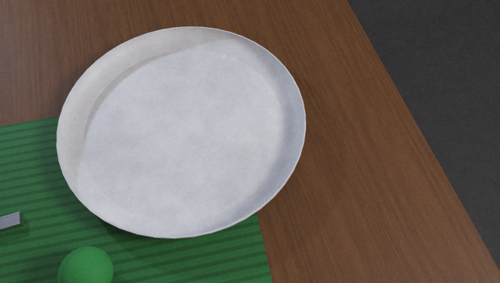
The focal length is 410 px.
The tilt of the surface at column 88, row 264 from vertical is 67°.
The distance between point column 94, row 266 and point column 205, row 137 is 15.1 centimetres.
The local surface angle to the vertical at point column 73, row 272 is 79°.
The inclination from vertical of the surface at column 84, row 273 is 68°.
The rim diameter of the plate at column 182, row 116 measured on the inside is 23.0 centimetres.
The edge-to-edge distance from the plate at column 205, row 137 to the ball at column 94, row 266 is 2.1 centimetres.
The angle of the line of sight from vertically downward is 29°.
